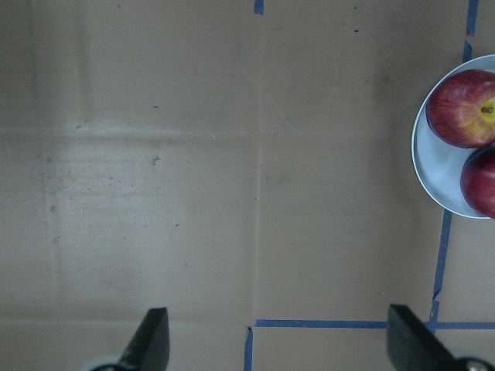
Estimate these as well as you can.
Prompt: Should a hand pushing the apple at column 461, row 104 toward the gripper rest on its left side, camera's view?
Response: No.

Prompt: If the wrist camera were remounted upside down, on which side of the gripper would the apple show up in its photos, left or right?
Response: Left.

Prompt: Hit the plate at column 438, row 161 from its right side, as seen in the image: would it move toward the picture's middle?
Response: Yes.

